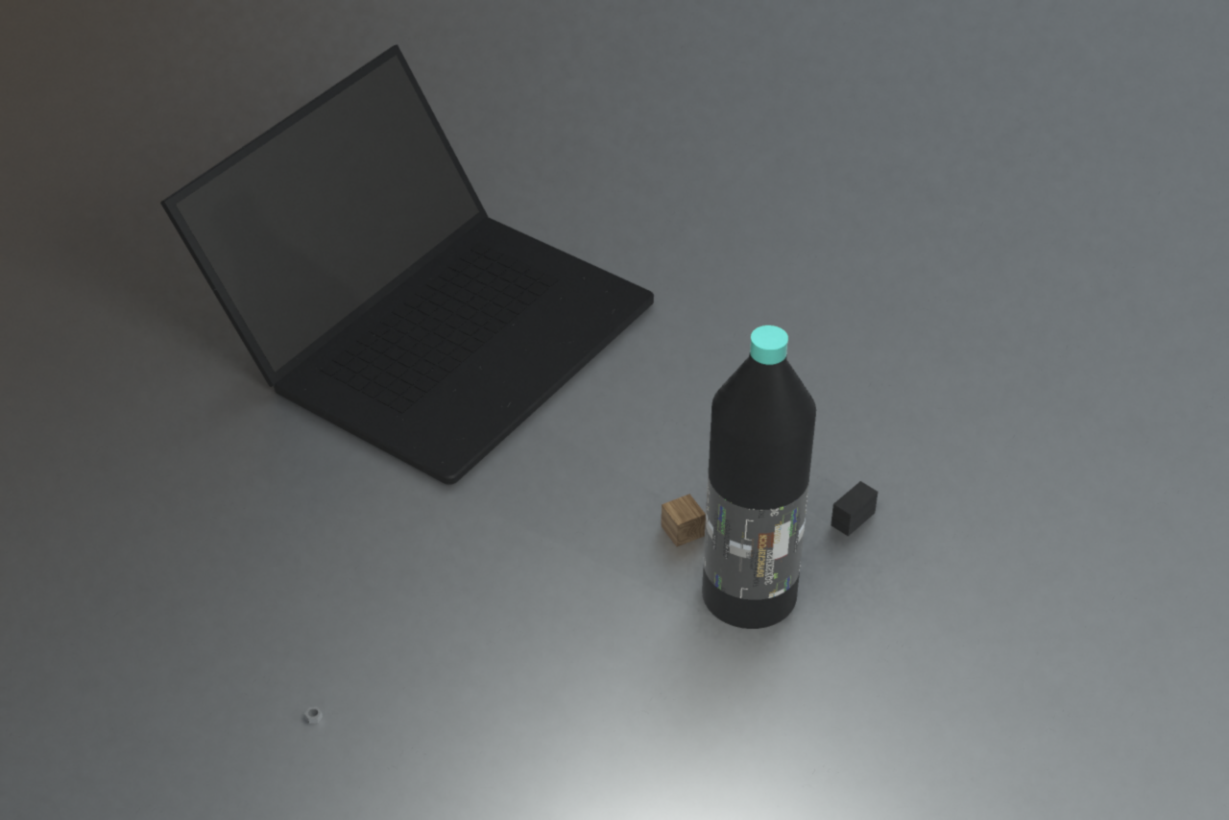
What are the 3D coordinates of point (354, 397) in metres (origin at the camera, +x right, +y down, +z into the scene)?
(-0.264, -0.013, 1.935)

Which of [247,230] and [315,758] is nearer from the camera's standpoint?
[315,758]

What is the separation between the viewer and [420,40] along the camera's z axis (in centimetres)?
244.7

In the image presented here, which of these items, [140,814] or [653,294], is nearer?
[140,814]

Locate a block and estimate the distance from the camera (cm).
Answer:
(683, 519), 178.5 cm

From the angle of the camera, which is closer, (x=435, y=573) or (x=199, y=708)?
(x=199, y=708)

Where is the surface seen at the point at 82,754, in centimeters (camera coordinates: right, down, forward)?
(-45.3, 29.3, 162.3)

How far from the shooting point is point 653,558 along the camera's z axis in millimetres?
1791

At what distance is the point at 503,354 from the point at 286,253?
24.7 cm

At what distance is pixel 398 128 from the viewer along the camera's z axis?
2.077m

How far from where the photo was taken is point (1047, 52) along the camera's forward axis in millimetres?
2433

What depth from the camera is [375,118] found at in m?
2.056

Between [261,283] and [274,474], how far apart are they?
208 millimetres

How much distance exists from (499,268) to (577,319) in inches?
4.76

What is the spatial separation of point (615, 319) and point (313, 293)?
12.55 inches

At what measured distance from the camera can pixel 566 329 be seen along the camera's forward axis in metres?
2.013

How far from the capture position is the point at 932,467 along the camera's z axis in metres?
1.881

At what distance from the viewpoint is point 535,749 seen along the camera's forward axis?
1.628 meters
